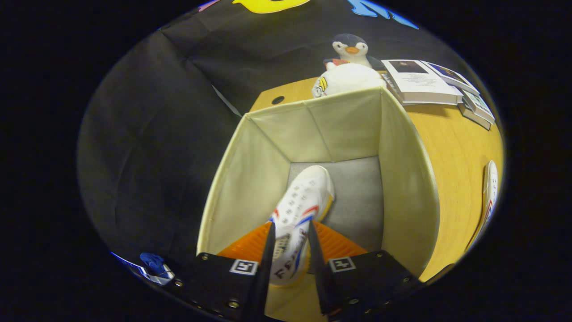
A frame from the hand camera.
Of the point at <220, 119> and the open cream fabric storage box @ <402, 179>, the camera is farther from the point at <220, 119>.
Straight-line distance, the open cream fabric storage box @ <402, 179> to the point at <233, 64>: eighty-seven centimetres.
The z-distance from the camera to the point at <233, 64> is fifty-five centimetres.
